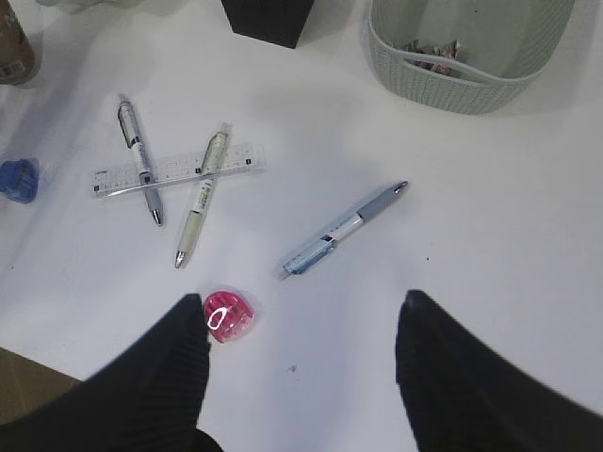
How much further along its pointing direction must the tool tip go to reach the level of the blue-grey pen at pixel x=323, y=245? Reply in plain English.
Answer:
Estimated 0.263 m.
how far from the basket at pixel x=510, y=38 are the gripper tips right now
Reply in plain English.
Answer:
Around 0.437 m, I'd say.
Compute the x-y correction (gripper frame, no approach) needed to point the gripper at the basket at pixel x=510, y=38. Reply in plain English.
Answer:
In gripper coordinates, pointing the fingers straight at the basket at pixel x=510, y=38 calls for a shift of 0.215 m right and 0.036 m up.
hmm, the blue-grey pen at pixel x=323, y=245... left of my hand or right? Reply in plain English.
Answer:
Right, no doubt.
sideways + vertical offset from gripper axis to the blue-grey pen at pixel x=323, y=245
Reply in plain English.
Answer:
Aligning the claw with the blue-grey pen at pixel x=323, y=245 in the gripper's frame takes 0.027 m right and 0.129 m down.
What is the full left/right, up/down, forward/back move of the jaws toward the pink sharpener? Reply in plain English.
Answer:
It's 0.056 m left, 0.177 m down and 0.228 m forward.
